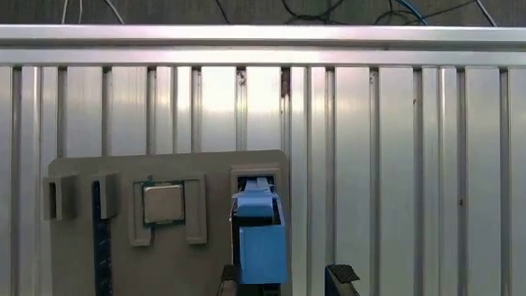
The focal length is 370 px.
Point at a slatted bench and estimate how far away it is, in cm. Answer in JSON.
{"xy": [414, 172], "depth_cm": 33.6}
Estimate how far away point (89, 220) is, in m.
0.318
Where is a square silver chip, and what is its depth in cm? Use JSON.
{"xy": [163, 203], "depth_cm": 31.0}
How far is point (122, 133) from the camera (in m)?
0.330
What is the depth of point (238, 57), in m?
0.334
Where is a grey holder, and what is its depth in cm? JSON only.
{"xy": [167, 284], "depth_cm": 31.8}
